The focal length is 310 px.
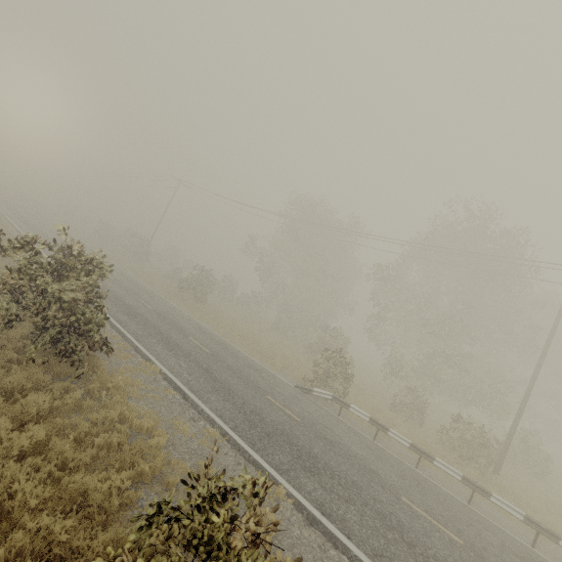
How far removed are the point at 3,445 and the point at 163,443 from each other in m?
2.86

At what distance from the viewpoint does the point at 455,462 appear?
51.2ft

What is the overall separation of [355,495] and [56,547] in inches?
278

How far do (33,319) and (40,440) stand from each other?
10.6 ft

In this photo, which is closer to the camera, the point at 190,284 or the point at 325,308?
the point at 190,284

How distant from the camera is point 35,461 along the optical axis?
19.0 feet

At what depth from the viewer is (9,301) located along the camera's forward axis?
7932 mm

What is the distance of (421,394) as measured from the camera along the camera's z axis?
2026 centimetres

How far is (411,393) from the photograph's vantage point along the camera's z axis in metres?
20.8

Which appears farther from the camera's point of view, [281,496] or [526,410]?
[526,410]

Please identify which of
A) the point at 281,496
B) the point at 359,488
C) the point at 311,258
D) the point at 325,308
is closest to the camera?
the point at 281,496

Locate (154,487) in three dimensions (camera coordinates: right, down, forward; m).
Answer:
(-2.53, 4.14, 6.45)

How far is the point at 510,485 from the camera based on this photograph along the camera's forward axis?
1556 centimetres

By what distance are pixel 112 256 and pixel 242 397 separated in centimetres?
2957

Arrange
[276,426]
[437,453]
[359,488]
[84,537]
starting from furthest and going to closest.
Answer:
[437,453], [276,426], [359,488], [84,537]

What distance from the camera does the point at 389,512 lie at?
28.3ft

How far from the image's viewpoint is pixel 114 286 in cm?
2079

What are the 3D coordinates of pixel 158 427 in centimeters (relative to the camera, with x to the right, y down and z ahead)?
(-321, 386, 843)

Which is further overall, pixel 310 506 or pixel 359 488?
pixel 359 488

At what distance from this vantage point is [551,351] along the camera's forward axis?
30336 mm
